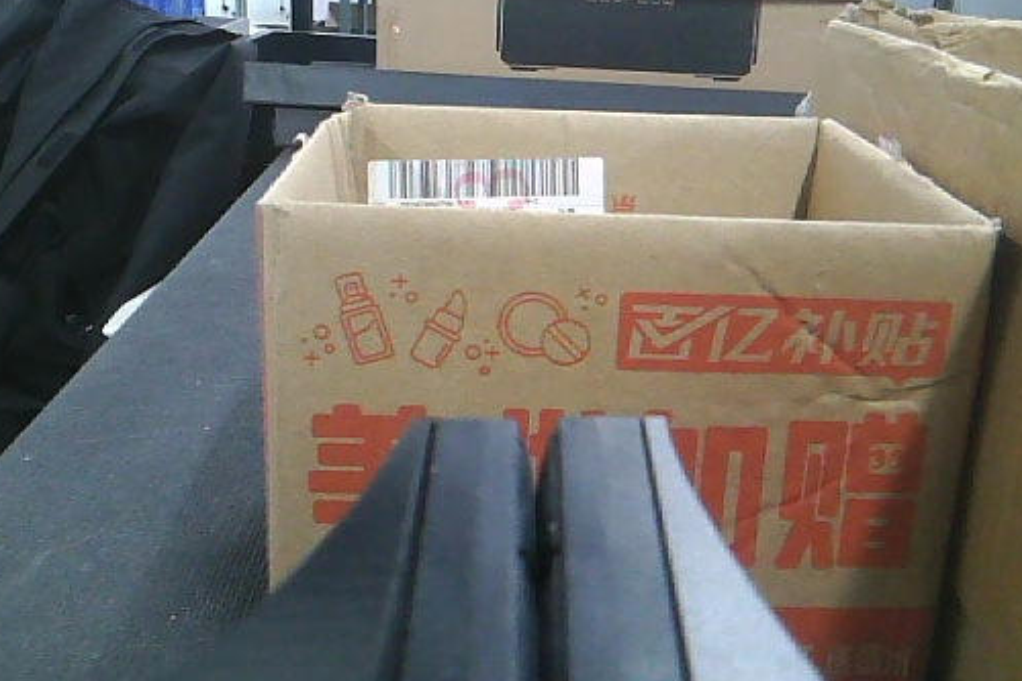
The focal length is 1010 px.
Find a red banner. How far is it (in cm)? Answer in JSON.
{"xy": [783, 340], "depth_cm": 27.2}
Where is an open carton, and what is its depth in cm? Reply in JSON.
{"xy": [622, 365], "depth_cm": 27.3}
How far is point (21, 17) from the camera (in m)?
1.070
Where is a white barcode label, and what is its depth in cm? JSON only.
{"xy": [485, 178], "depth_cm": 40.7}
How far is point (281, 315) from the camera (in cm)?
27.0
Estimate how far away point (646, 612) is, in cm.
7.3
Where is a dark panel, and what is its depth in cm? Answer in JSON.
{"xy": [622, 25], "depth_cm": 93.5}
